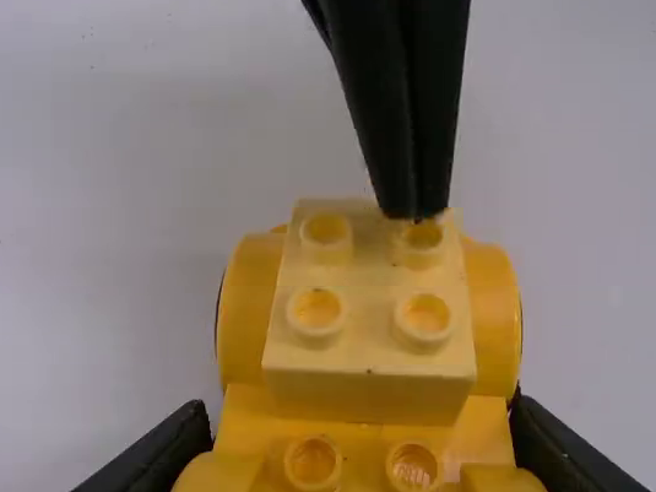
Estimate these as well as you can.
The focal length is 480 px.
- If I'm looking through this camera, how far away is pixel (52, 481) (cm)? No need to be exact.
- roughly 10 centimetres
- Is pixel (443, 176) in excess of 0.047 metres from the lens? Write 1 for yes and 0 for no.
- 1
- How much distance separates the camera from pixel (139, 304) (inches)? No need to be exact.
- roughly 5 inches
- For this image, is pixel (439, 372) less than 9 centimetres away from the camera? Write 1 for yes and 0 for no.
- 1
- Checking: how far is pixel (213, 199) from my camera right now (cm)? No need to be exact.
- roughly 15 centimetres
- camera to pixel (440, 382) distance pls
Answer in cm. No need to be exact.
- roughly 7 centimetres
